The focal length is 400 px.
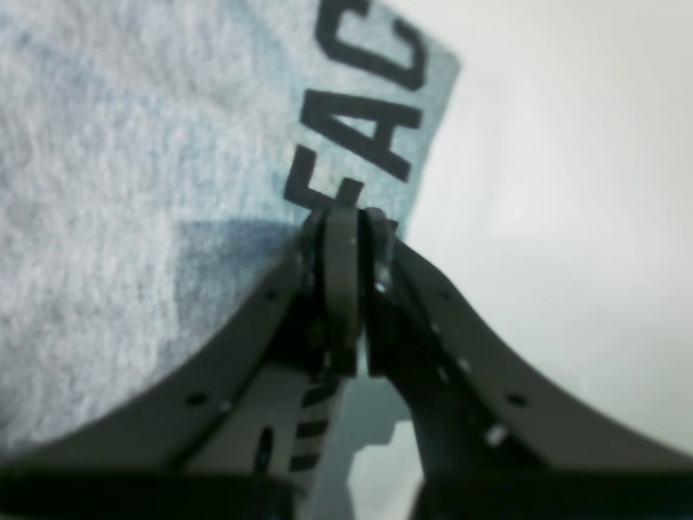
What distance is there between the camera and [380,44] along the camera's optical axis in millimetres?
125

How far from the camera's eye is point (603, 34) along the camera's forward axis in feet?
0.409

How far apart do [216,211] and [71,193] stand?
0.142 feet

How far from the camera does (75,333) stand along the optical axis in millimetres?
137

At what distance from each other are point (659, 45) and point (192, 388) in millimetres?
172

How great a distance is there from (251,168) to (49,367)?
94mm

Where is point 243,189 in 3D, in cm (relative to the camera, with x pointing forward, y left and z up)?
(13.1, 3.3, 2.3)

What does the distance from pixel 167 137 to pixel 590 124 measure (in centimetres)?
14.0

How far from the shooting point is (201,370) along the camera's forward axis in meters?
0.066

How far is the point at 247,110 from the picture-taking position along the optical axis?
128 millimetres

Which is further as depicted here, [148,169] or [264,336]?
[148,169]

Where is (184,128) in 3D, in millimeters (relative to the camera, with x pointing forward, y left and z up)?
(128, 50, 41)

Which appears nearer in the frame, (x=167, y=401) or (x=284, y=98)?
(x=167, y=401)

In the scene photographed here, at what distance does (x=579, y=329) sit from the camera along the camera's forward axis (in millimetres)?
142

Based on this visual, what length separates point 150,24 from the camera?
0.123 meters

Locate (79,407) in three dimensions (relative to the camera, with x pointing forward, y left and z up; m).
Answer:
(0.141, 0.089, -0.050)

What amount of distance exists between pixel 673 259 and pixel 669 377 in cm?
4.8

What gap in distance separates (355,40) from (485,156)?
0.056 metres

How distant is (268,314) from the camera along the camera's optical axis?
0.079 metres

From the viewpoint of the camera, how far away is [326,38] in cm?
12.5

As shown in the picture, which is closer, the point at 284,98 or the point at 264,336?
the point at 264,336
